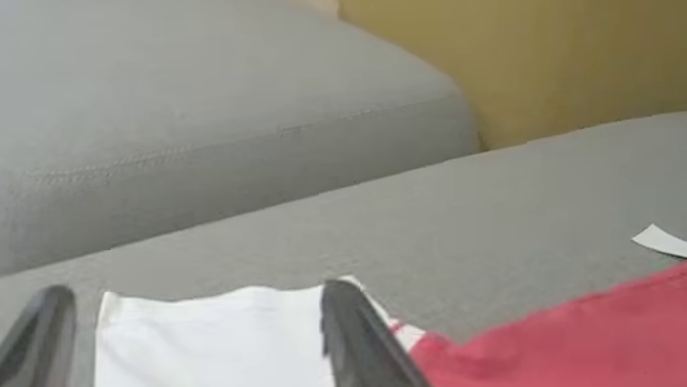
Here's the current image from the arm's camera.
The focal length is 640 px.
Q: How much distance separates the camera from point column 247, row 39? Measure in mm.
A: ~748mm
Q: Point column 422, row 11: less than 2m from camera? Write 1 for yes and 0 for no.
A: 1
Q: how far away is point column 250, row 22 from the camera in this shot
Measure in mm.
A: ~823mm
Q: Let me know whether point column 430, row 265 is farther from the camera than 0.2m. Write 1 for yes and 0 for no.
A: 1
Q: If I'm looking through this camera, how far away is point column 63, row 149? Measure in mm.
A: ~527mm
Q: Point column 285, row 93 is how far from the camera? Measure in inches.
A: ~26.1in
